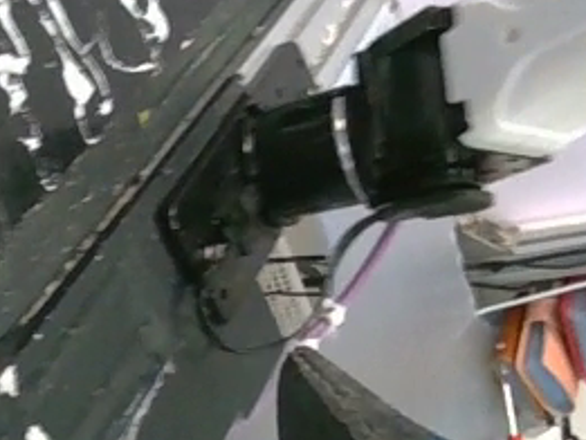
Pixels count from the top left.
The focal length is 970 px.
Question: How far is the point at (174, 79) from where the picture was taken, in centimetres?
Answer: 49.0 centimetres

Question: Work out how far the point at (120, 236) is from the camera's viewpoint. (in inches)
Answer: 16.9 inches

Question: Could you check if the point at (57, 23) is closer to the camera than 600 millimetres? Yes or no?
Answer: Yes

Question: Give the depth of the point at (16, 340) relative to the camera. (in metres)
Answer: 0.361 metres

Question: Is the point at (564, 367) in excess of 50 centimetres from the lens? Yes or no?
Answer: Yes

